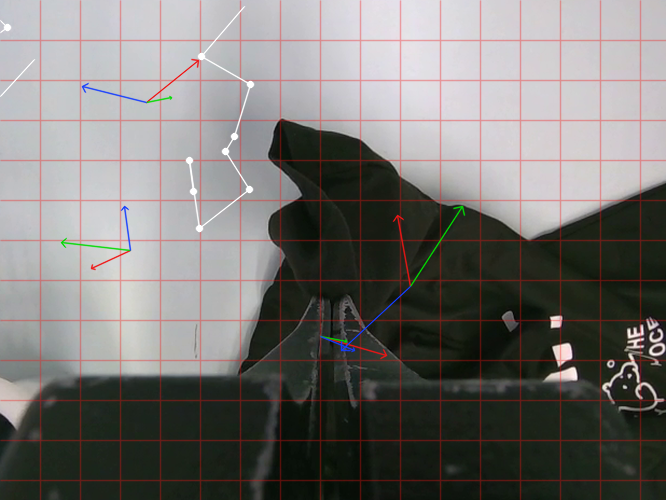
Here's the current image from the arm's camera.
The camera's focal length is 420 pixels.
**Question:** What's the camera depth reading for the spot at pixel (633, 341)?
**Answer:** The camera is 13.2in from the spot at pixel (633, 341).

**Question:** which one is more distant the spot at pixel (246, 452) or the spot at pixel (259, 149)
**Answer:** That's the spot at pixel (259, 149).

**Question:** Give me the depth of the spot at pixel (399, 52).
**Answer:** The camera is 11.7in from the spot at pixel (399, 52).

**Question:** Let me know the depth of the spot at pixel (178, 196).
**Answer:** Looks like 11.4in.

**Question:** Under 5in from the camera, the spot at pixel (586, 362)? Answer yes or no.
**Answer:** No.

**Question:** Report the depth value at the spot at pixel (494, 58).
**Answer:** About 12.0in.

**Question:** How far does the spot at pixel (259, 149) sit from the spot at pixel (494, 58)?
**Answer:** Around 7.2in.

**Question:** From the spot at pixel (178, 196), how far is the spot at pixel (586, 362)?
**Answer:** I get 13.5in.

